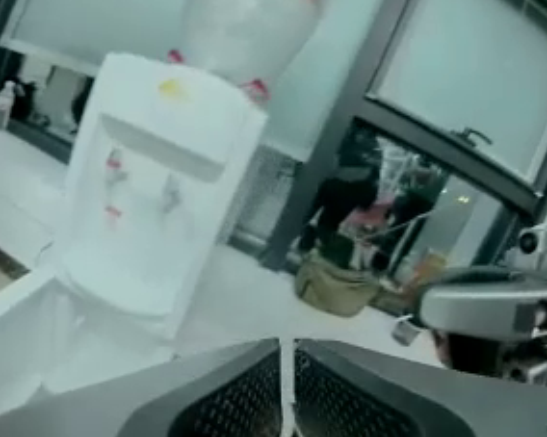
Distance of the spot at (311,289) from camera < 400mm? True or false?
False
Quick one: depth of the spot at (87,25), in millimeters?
Estimated at 1003mm.
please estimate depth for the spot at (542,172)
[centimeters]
93cm.
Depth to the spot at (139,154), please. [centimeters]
Looks like 45cm.
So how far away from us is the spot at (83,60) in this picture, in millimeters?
Its depth is about 1046mm.
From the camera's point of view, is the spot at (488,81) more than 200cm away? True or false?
False
